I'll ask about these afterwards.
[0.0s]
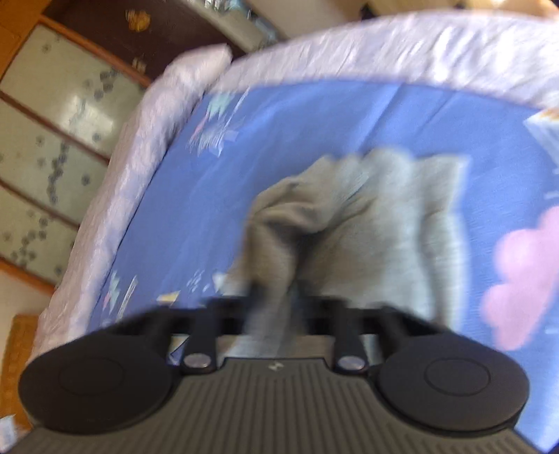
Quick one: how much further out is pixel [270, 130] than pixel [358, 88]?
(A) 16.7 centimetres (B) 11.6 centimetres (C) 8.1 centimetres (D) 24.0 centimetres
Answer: (C) 8.1 centimetres
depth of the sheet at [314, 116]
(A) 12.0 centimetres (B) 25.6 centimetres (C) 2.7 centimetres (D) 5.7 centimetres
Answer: (B) 25.6 centimetres
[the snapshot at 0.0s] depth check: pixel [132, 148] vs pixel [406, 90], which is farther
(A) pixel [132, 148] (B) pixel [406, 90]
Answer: (A) pixel [132, 148]
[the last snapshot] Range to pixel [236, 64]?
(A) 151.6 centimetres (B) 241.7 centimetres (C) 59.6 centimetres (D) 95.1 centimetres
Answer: (C) 59.6 centimetres
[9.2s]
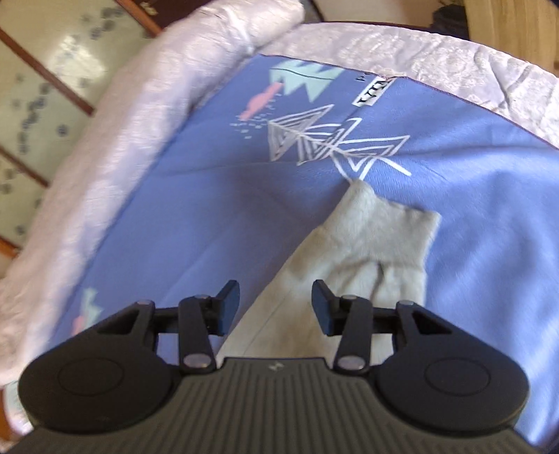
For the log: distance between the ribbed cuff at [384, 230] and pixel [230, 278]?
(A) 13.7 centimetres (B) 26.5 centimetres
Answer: (A) 13.7 centimetres
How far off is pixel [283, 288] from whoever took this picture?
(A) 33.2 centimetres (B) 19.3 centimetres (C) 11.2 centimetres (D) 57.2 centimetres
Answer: (B) 19.3 centimetres
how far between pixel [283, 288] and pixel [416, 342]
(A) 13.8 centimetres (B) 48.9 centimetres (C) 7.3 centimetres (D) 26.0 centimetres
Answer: (A) 13.8 centimetres
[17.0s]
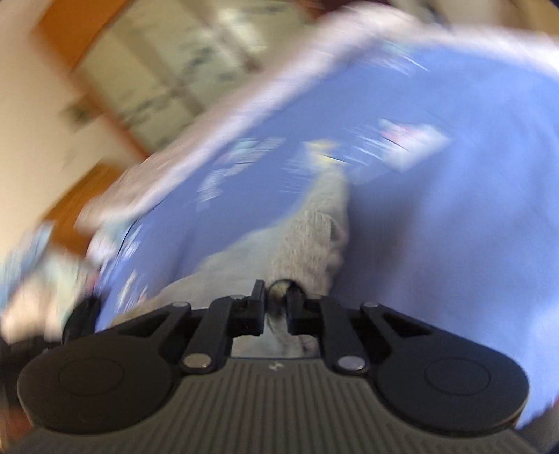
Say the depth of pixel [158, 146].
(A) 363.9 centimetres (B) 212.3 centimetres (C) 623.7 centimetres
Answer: (B) 212.3 centimetres
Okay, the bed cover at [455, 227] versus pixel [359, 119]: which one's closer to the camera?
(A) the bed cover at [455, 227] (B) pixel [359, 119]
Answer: (A) the bed cover at [455, 227]
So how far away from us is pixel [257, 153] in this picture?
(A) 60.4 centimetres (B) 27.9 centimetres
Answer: (A) 60.4 centimetres
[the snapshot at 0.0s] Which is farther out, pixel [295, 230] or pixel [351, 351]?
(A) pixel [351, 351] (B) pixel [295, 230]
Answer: (B) pixel [295, 230]
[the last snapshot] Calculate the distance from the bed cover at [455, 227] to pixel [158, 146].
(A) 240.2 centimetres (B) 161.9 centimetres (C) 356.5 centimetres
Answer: (A) 240.2 centimetres
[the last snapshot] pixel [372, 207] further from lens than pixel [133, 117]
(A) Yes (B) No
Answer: (B) No
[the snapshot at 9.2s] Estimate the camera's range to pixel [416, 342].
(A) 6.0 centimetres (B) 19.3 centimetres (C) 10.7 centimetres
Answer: (A) 6.0 centimetres
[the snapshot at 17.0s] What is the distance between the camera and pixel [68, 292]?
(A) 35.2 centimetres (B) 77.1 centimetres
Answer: (B) 77.1 centimetres
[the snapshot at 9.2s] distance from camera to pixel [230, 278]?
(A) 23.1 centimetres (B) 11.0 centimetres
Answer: (A) 23.1 centimetres
